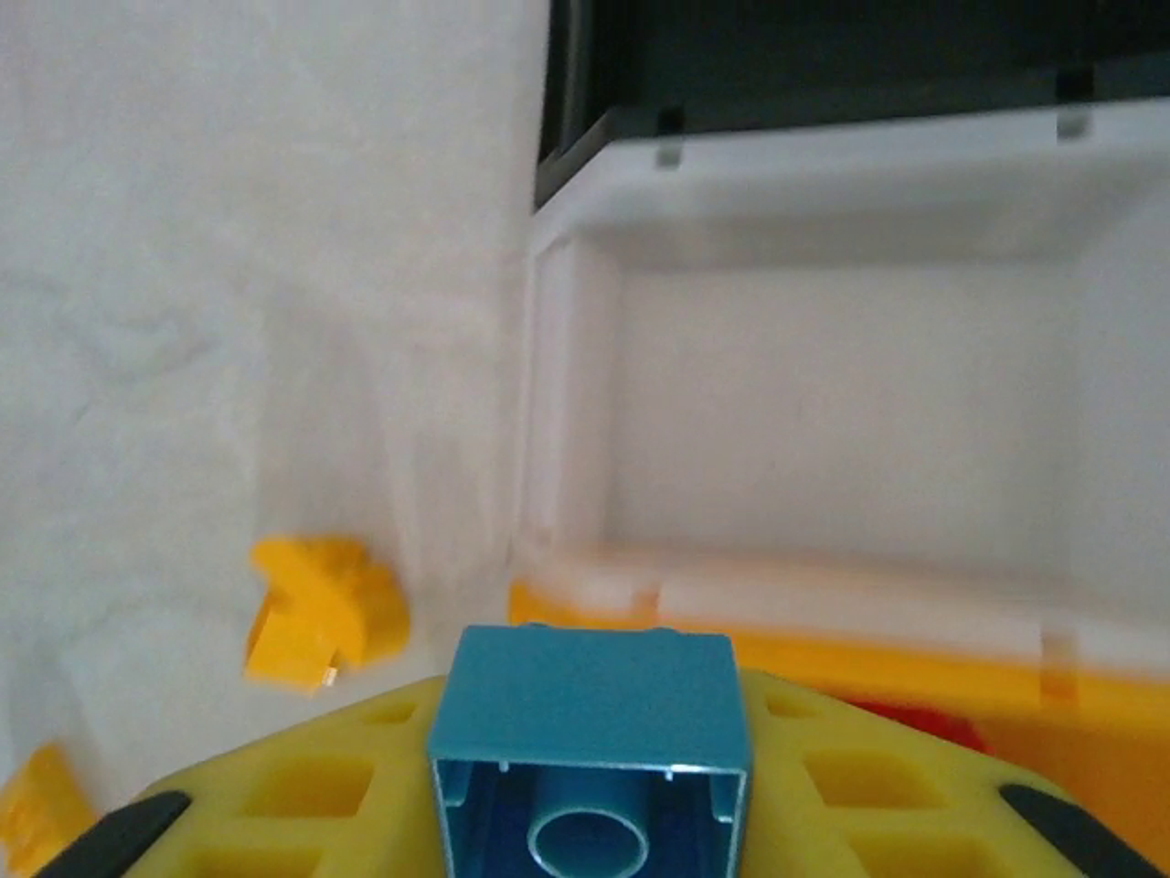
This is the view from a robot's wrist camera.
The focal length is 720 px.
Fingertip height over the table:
0.163m
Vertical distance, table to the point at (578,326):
0.038m
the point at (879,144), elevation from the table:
0.077m
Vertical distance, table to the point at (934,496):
0.000m
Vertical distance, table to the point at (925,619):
0.078m
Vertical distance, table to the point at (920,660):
0.078m
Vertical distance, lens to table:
0.254m
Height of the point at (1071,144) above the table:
0.076m
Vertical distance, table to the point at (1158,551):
0.000m
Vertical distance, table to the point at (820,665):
0.079m
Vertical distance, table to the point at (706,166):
0.077m
